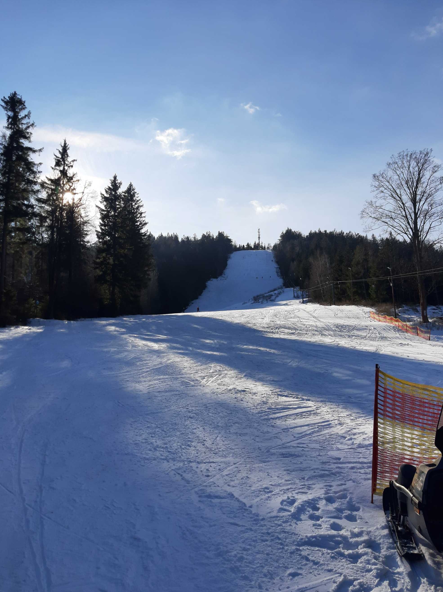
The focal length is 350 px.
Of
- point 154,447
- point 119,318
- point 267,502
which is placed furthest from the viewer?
point 119,318

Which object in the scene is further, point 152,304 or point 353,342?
point 152,304

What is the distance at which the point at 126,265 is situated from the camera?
1425 inches

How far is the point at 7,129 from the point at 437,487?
97.1 feet

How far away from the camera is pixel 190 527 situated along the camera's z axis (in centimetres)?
373

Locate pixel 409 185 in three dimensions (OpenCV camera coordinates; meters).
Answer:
(16.97, -10.01, 32.05)

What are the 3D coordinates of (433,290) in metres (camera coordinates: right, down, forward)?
(30.87, -0.73, 51.68)

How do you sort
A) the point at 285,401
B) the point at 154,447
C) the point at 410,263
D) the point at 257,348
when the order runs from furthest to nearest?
the point at 410,263 > the point at 257,348 > the point at 285,401 > the point at 154,447

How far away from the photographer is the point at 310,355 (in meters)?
14.6

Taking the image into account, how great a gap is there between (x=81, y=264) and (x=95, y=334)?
713 inches

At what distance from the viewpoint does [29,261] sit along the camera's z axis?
4155 centimetres

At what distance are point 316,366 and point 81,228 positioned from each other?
27834mm

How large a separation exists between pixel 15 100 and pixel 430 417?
97.4 feet

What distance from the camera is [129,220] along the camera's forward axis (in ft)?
129

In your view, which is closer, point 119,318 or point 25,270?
point 119,318

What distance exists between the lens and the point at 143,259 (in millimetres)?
40122

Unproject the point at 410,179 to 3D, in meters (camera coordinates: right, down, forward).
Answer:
(17.09, -10.51, 31.97)

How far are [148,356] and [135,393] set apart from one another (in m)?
5.11

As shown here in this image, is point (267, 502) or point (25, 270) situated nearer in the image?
point (267, 502)

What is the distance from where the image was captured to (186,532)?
365 cm

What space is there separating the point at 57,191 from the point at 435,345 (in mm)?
31393

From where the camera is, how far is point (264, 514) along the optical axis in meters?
3.94

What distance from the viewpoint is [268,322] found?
90.9 ft
